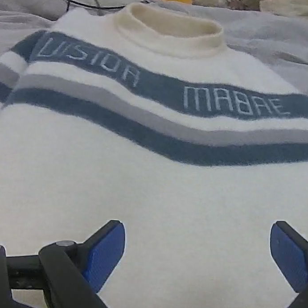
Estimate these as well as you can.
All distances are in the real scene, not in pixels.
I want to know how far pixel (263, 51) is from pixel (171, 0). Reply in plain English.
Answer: A straight line from pixel (263, 51) to pixel (171, 0) would be 25.1 cm long.
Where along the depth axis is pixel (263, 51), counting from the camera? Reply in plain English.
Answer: The depth at pixel (263, 51) is 64.7 cm.
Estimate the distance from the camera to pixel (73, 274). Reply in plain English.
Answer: As far as I can tell, pixel (73, 274) is 8.2 cm from the camera.
